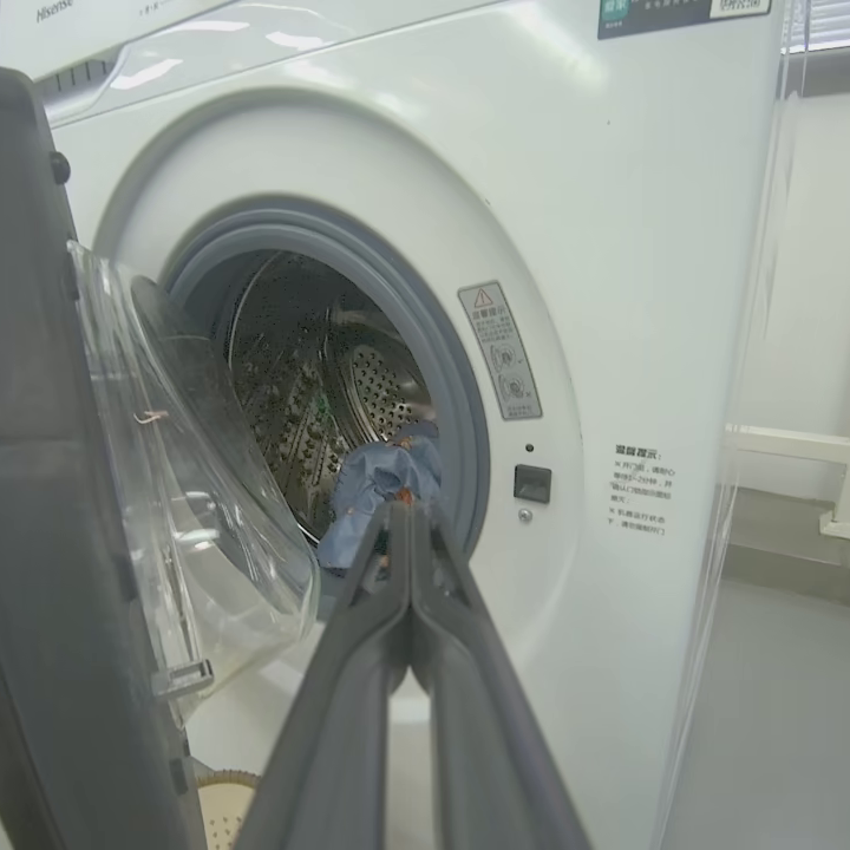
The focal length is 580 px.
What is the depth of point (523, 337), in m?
0.320
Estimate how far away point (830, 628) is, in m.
0.904
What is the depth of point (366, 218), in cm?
34.8
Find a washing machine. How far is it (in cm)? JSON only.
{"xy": [426, 190], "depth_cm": 32.1}
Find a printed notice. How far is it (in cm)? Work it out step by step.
Location: (484, 302)
Edge pixels: (478, 286), (526, 418)
Size in pixels = sqrt((526 - 478)**2 + (418 - 286)**2) = 140 px
True size ~ 8.0 cm
Depth = focal length * true size / size in pixels = 580 * 8.0 / 140 = 33.1 cm
